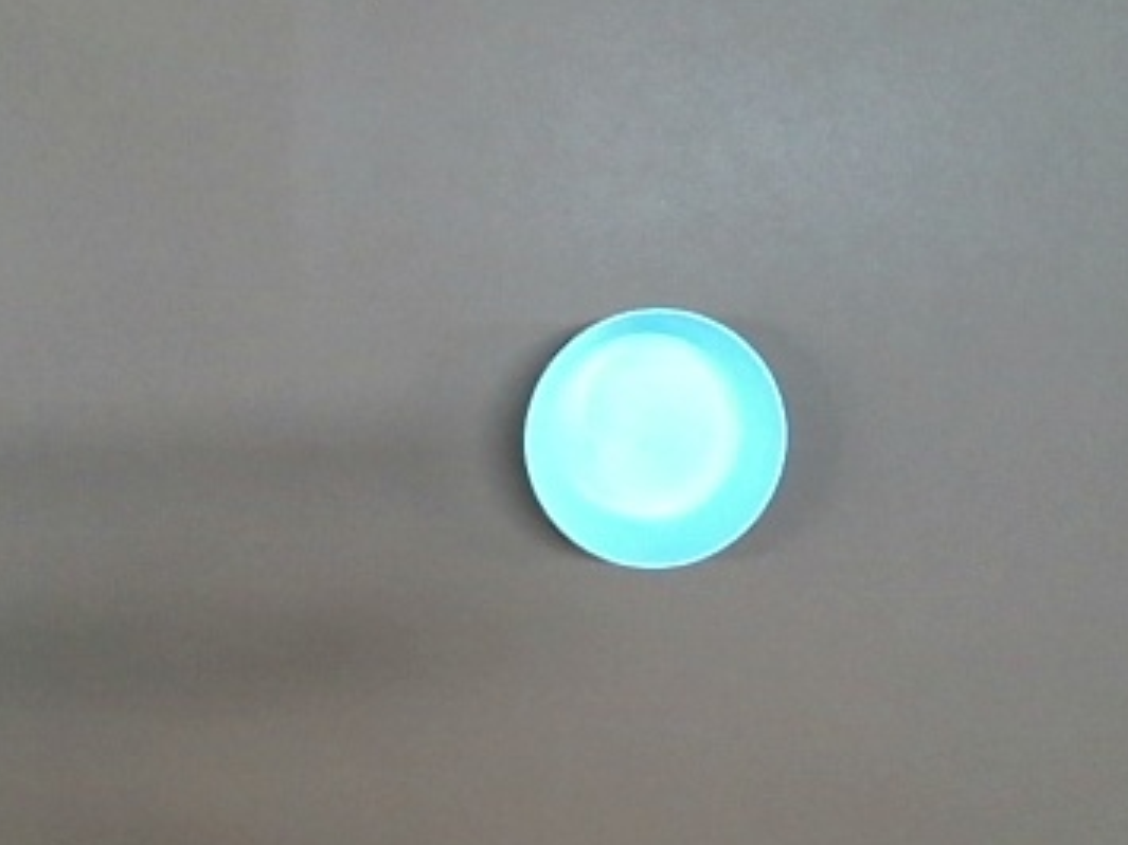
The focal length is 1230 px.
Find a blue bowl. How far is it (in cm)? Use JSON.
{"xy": [652, 439], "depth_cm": 60.0}
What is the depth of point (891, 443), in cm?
60.7
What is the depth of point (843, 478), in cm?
61.1
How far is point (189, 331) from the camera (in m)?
0.606
